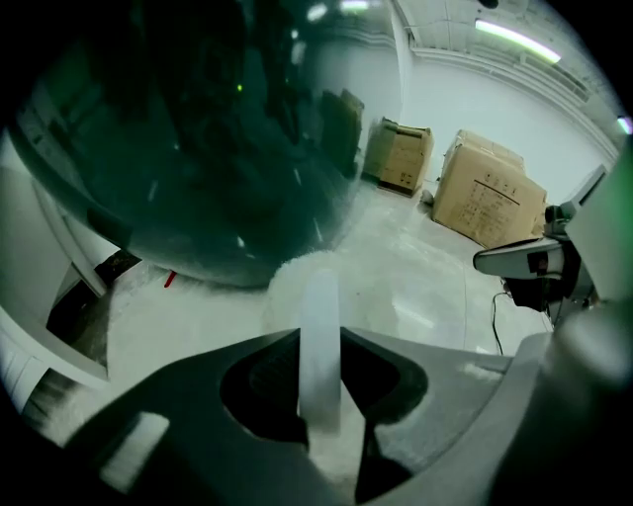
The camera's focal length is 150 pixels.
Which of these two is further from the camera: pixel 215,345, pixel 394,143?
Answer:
pixel 394,143
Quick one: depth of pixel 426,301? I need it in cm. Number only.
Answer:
33.6
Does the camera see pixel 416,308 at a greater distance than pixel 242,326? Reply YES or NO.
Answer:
YES
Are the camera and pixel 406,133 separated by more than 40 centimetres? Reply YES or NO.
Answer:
YES
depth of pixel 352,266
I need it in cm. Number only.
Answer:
43.3
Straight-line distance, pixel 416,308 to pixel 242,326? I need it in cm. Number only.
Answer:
41.0
